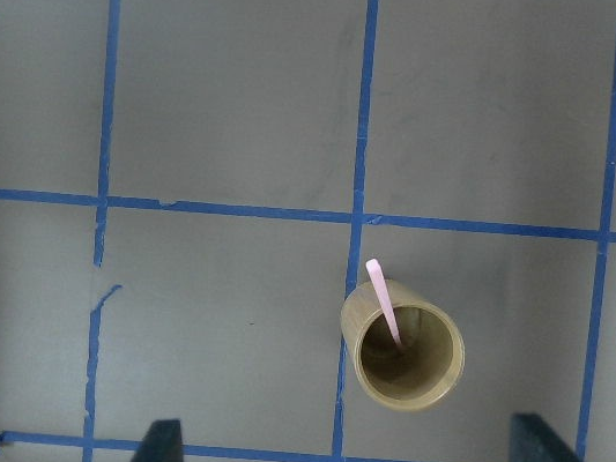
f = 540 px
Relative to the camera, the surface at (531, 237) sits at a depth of 51.3 centimetres.
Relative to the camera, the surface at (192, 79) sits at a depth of 50.6 centimetres.
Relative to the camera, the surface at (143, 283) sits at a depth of 51.5 centimetres.
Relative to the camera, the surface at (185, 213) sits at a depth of 51.2 centimetres.
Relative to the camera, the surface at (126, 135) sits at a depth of 50.9 centimetres.
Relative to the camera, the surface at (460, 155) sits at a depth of 50.9 centimetres.
